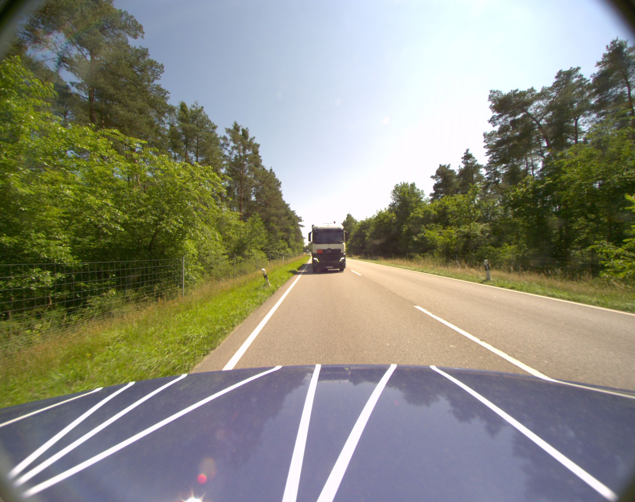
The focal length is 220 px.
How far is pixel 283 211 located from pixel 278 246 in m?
12.8

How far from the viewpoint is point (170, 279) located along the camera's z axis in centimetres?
1159

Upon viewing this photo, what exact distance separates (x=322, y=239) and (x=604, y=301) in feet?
47.3

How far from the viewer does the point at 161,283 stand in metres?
9.12

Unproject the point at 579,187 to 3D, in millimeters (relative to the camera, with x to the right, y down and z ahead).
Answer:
(17781, -4475, 15240)

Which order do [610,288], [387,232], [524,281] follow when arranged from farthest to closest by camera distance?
[387,232]
[524,281]
[610,288]

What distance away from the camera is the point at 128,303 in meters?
8.35

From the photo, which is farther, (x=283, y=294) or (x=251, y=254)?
(x=251, y=254)

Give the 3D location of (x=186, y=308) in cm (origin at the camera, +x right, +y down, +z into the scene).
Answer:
(-409, 171, 689)

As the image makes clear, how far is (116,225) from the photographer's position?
925 centimetres

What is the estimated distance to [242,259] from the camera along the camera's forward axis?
27.0 m

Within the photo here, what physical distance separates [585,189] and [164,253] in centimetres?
2623

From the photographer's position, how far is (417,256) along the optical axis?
26964mm

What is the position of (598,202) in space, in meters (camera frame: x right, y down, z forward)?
(20.63, -3.77, 16.42)

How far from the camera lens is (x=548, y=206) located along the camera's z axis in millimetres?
19689

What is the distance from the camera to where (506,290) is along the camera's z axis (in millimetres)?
8263

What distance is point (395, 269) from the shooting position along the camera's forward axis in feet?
58.4

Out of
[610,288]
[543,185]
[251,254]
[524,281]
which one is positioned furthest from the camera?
[251,254]

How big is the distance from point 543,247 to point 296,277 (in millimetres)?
18969

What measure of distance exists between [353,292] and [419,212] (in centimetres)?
2992

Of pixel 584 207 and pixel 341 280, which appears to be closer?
pixel 341 280

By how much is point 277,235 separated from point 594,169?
131ft

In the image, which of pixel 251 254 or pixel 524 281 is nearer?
pixel 524 281
